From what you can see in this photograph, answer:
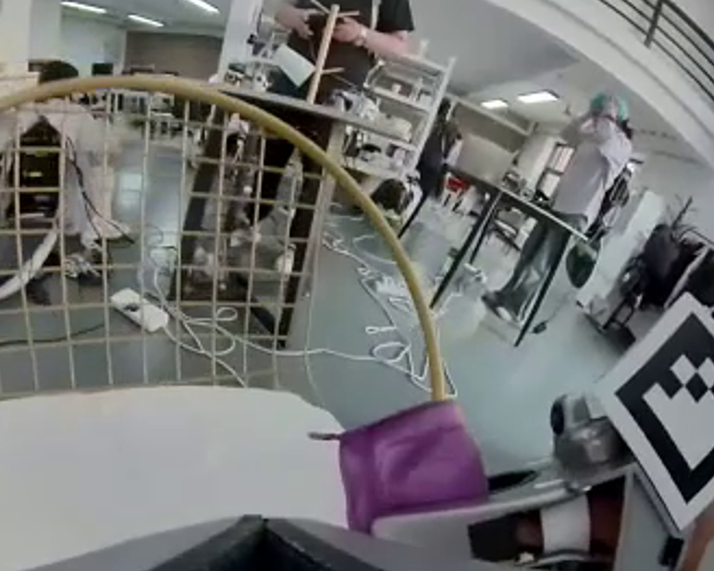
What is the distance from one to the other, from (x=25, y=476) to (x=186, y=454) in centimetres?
15.0

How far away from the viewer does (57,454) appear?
0.589 ft

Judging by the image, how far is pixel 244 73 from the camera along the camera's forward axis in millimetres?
1049

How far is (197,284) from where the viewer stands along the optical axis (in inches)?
47.05

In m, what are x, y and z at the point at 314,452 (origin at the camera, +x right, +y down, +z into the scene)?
(-0.036, 0.165, 0.300)

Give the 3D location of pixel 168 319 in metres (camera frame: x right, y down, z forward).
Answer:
(-0.626, 0.096, 0.981)

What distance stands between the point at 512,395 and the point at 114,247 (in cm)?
196.4

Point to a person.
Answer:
(340, 14)

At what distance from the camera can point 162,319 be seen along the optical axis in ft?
3.147

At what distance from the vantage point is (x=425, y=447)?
7.14 inches

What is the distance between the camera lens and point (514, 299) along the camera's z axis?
2293 millimetres

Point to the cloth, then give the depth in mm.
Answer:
[412, 463], 175 mm

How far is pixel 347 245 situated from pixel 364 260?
20.5cm

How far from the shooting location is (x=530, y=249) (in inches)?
88.36

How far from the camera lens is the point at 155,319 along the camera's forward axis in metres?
0.944

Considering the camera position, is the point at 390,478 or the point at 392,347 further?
the point at 392,347

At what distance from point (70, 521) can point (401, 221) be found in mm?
3066

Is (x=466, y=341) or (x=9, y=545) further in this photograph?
(x=466, y=341)

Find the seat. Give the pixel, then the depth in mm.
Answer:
[101,474], 189 mm

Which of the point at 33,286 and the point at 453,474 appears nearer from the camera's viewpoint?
the point at 453,474
